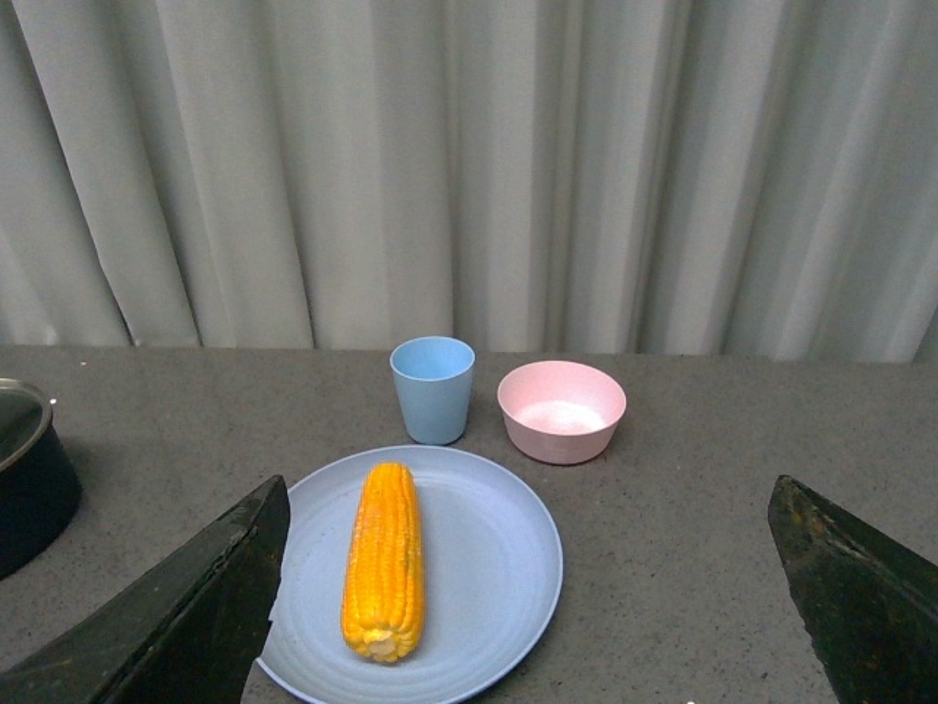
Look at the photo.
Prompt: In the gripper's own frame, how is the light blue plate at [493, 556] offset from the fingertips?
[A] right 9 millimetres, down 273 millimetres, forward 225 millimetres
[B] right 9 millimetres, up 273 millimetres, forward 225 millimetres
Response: A

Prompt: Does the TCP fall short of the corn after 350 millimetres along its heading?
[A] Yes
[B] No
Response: B

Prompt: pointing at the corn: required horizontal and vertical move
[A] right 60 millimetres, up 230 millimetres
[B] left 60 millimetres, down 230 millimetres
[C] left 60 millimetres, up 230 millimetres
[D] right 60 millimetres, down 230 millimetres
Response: B

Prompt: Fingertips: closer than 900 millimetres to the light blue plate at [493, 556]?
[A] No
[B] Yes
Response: B

